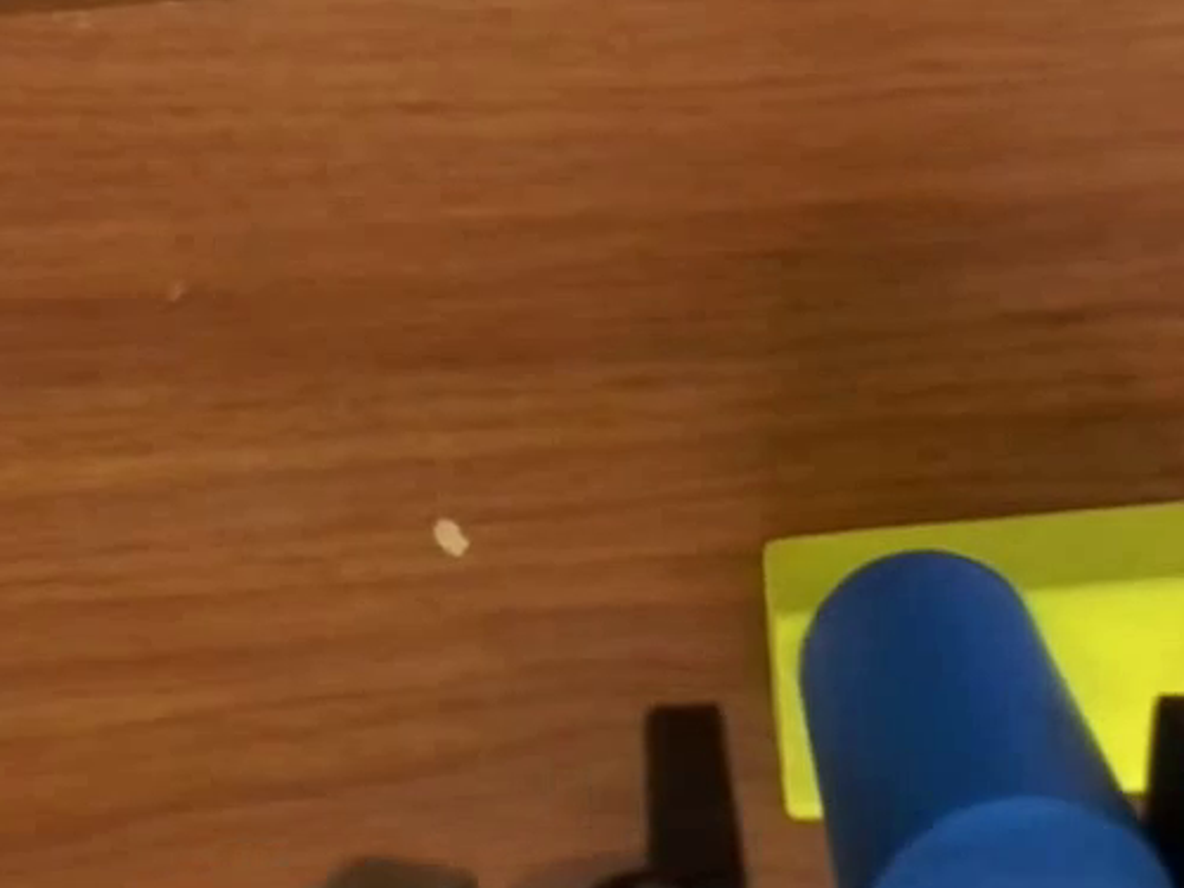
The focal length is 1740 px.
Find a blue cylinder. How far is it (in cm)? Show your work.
Position in the image: (1000, 872)
Opposite edges: (830, 840), (1116, 784)
Span in pixels = sqrt((1116 - 830)**2 + (840 - 784)**2) = 291 px
Physical span ~ 2.6 cm
Depth = focal length * physical span / span in pixels = 1740 * 2.6 / 291 = 15.5 cm
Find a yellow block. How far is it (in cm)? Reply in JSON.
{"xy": [1135, 576], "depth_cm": 20.3}
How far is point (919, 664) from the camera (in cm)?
16.8
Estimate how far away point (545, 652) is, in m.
0.241
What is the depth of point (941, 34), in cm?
20.8
